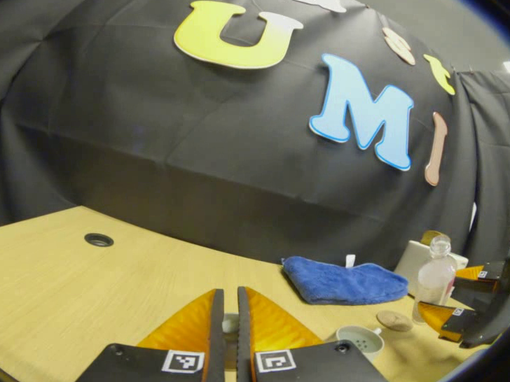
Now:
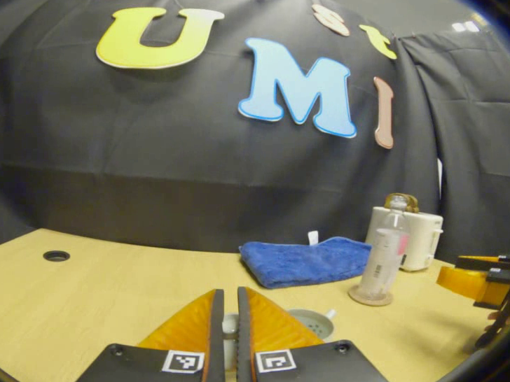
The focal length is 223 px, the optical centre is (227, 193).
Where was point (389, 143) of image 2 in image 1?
[435, 180]
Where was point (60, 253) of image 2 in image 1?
[103, 237]
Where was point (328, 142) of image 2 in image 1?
[384, 171]
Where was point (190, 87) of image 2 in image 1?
[264, 92]
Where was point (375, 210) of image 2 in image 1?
[410, 243]
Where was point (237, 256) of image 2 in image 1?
[279, 267]
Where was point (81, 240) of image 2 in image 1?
[125, 226]
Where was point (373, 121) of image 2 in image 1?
[425, 156]
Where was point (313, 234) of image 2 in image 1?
[351, 257]
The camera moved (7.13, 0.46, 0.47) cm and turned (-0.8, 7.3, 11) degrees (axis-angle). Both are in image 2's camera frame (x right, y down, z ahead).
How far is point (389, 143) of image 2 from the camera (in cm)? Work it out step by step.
Same point in image 1: (435, 180)
Lens distortion: too large to triangulate
Depth by eye ≈ 60.5 cm
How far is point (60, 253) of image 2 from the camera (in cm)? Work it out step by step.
Same point in image 1: (103, 237)
Lens distortion: too large to triangulate
Depth by eye ≈ 34.9 cm
